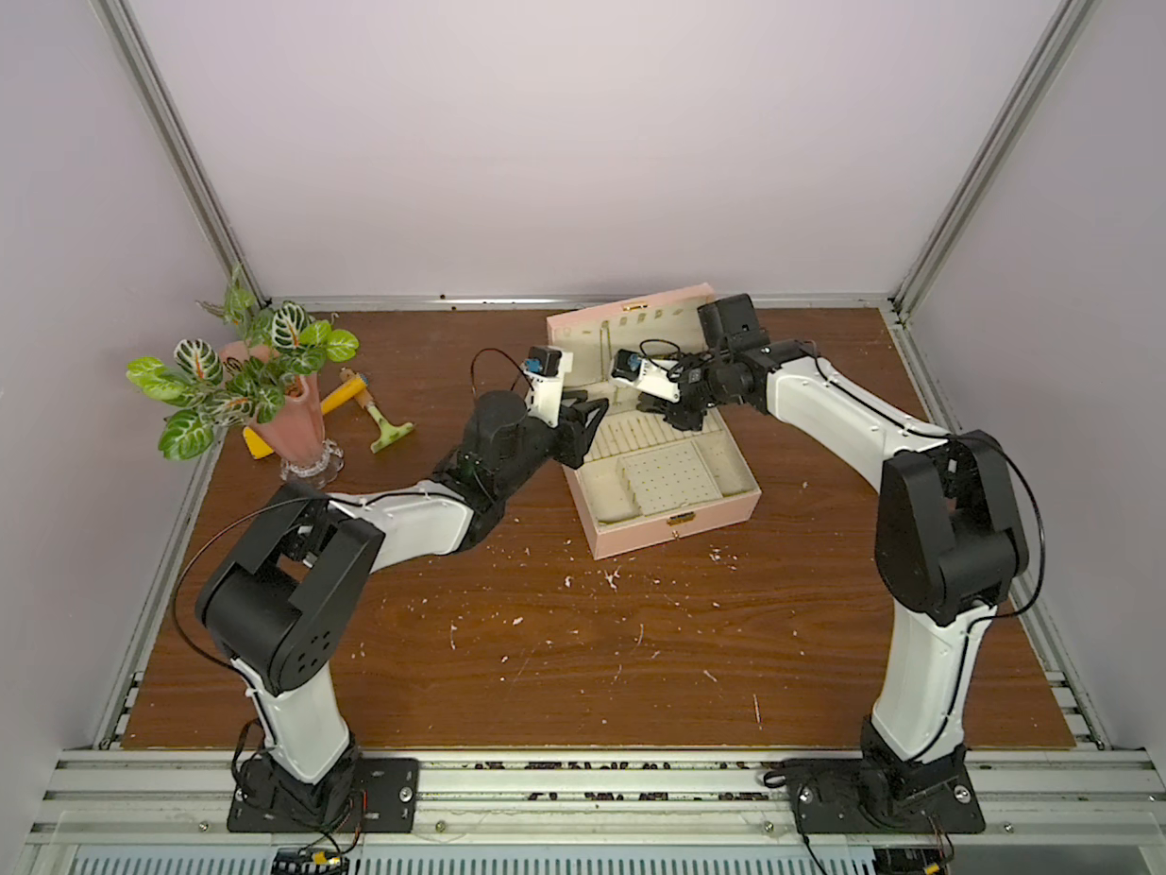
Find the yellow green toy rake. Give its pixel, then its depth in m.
(389, 431), 1.066 m
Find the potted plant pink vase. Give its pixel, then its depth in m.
(262, 373), 0.871 m
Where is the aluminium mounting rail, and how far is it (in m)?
(707, 805), 0.754 m
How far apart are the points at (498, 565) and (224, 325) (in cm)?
46.9
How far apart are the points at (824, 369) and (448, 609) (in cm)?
55.2
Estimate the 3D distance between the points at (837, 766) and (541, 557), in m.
0.415
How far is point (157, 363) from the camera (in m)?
0.768
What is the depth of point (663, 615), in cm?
88.2
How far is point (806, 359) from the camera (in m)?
0.700
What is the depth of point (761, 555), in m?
0.929
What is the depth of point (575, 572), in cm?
91.9
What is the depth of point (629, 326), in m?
0.924
